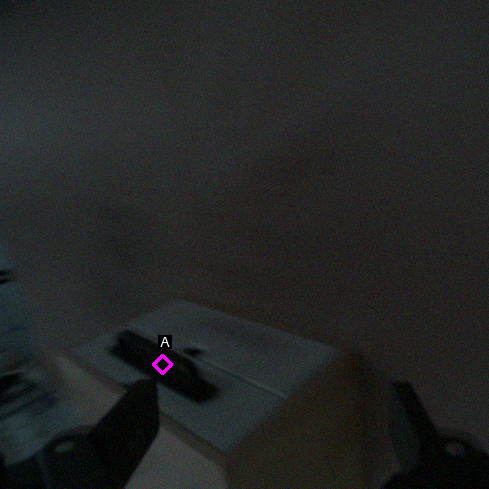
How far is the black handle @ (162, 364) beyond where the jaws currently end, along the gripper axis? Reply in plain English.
25.3 cm forward.
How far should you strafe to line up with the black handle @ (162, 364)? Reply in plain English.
Estimate: 14.0 cm left.
